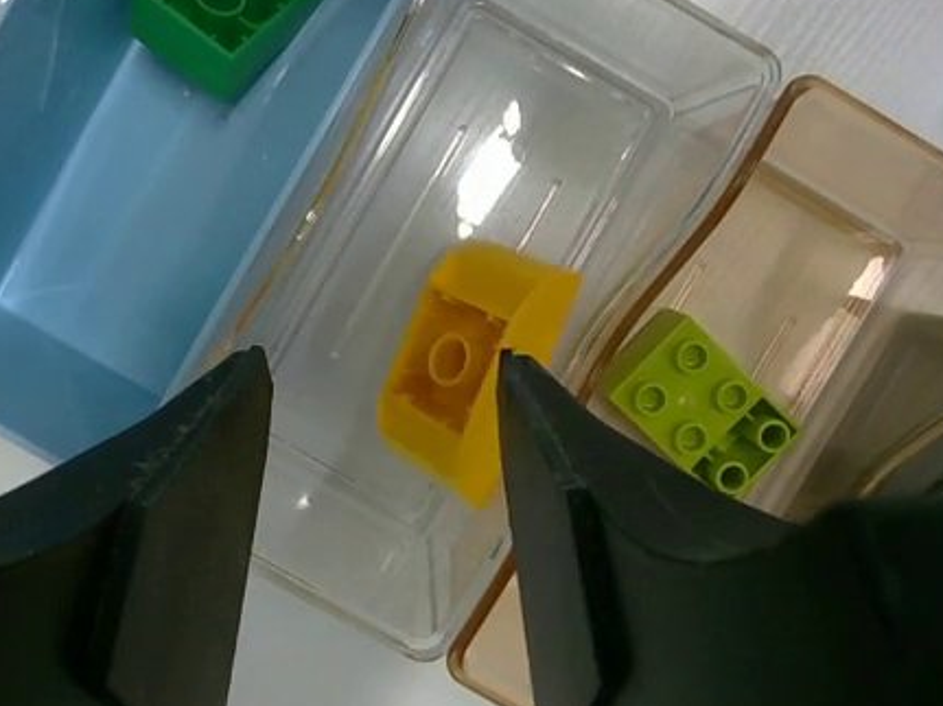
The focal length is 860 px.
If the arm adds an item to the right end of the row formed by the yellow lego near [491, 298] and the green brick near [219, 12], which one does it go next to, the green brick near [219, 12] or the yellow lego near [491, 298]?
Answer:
The yellow lego
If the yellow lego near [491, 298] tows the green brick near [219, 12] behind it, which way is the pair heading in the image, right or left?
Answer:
Right
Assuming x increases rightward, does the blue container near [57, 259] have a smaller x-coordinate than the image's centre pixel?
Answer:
Yes
